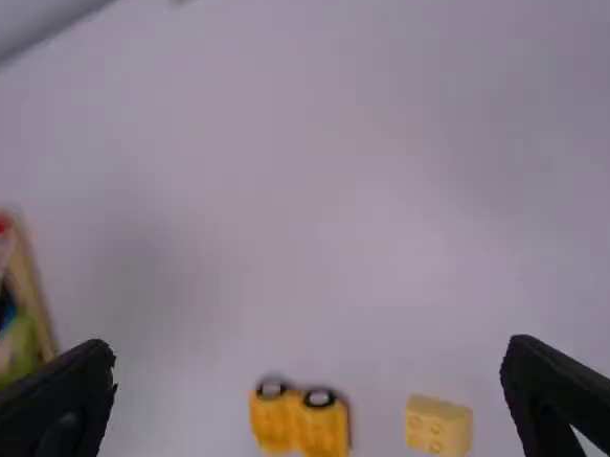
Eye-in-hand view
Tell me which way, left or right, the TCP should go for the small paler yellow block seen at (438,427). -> right
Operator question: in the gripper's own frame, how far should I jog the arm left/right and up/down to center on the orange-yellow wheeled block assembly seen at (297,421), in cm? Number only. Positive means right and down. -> -1.0, 25.3
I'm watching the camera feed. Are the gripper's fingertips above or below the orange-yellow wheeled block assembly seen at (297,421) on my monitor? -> above
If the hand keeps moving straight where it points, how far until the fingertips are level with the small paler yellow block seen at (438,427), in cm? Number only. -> 13.7
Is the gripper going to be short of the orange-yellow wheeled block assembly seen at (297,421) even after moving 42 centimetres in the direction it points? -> no
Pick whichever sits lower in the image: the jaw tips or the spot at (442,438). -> the spot at (442,438)
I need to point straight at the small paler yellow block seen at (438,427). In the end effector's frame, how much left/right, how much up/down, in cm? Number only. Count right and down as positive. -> 9.9, 21.0
